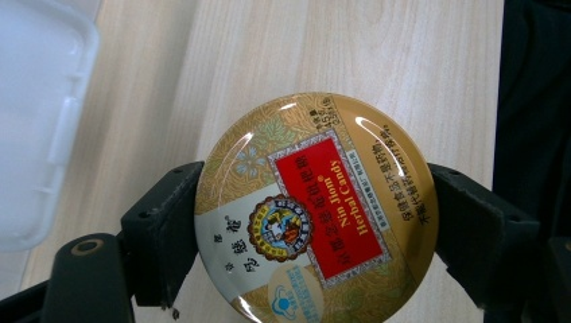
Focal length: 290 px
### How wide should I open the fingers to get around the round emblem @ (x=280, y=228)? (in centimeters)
around 1.6cm

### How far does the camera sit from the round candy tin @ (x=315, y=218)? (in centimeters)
around 7.8cm

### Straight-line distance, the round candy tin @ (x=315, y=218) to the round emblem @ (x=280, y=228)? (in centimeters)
around 1.0cm

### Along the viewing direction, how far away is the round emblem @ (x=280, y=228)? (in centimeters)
around 7.8cm

